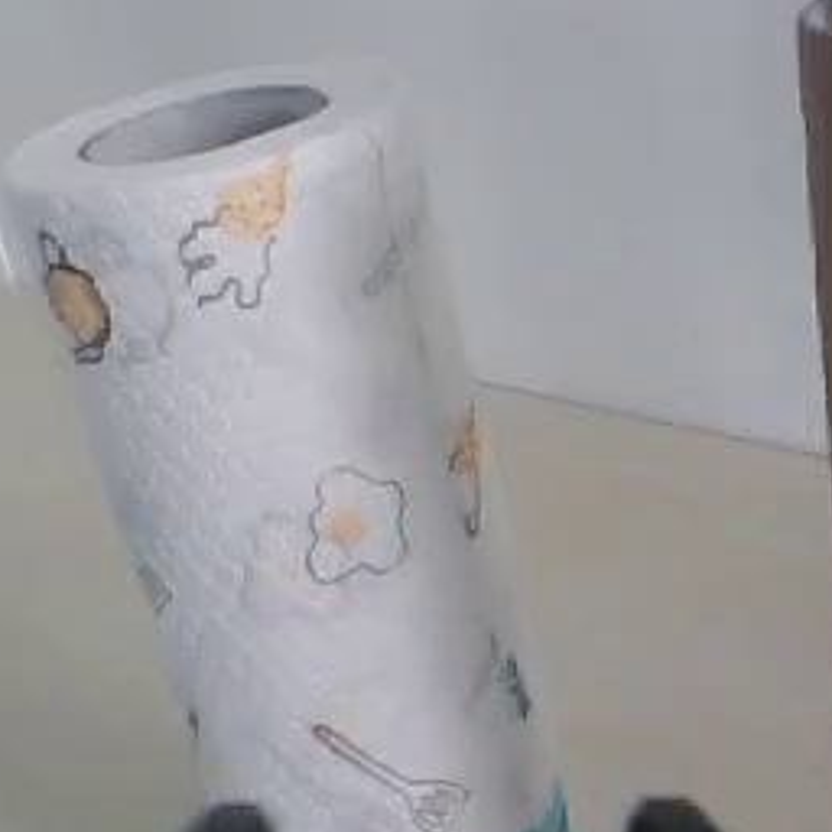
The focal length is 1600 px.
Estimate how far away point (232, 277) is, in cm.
29.1
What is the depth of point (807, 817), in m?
0.466
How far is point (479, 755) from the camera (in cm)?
34.5
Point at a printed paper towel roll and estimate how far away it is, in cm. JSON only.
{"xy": [229, 229], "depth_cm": 28.8}
